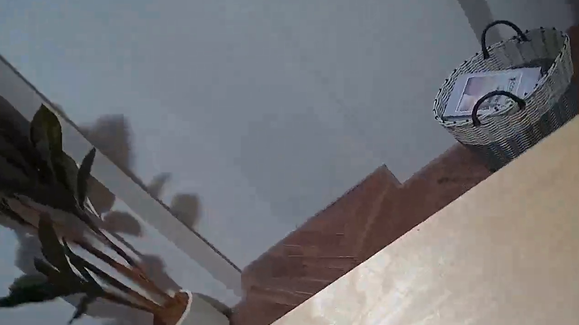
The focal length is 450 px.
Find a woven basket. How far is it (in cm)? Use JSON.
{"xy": [505, 125], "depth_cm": 110.8}
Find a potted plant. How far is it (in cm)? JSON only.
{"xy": [4, 169], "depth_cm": 125.5}
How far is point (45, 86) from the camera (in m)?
1.438
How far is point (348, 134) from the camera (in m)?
1.757
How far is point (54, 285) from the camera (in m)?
1.384
